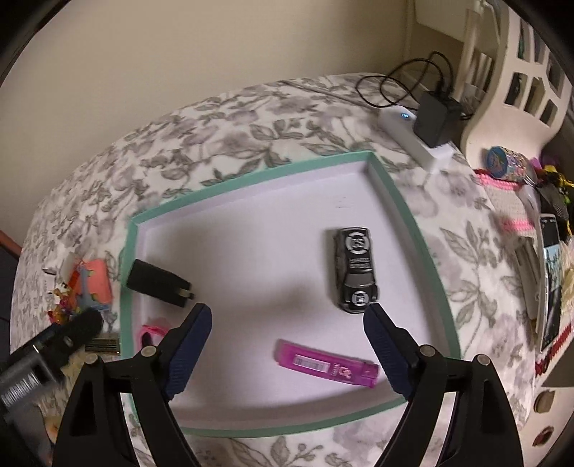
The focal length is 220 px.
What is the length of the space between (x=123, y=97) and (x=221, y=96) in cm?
25.2

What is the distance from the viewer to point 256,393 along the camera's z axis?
15.1cm

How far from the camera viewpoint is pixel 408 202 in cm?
20.8

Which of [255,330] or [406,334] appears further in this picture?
[255,330]

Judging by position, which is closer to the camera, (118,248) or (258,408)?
(258,408)

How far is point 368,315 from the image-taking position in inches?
4.00

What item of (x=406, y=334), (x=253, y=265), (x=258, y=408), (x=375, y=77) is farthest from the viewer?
(x=375, y=77)

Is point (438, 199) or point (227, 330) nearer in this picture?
point (227, 330)

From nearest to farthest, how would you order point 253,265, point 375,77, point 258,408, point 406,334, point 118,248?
1. point 406,334
2. point 258,408
3. point 253,265
4. point 118,248
5. point 375,77

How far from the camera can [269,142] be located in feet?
0.88

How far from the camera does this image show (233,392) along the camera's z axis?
0.15m

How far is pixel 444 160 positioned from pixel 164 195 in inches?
14.47

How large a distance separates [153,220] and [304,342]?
0.21 metres

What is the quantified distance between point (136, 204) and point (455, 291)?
40.9 cm

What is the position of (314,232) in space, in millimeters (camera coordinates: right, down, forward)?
(27, -14, 204)

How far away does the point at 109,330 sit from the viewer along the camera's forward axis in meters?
0.19

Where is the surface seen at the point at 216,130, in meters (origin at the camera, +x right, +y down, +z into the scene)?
(-0.110, -0.185, 0.303)

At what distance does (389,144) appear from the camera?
24.6 cm

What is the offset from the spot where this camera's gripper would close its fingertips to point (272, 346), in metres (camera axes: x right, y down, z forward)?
(-0.012, 0.045, 0.038)

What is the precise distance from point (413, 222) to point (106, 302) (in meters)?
0.34

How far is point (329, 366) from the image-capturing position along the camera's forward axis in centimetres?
14.4

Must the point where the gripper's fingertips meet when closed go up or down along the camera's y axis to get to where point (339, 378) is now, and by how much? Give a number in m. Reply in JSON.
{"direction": "down", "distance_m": 0.061}

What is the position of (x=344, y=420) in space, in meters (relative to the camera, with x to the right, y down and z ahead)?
(0.041, 0.121, 0.115)

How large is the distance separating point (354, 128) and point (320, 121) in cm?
5.1

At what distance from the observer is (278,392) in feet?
0.49

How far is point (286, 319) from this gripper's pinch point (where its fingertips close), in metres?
0.05

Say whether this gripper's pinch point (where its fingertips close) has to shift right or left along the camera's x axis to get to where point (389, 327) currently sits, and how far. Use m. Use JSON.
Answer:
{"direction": "right", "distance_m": 0.044}
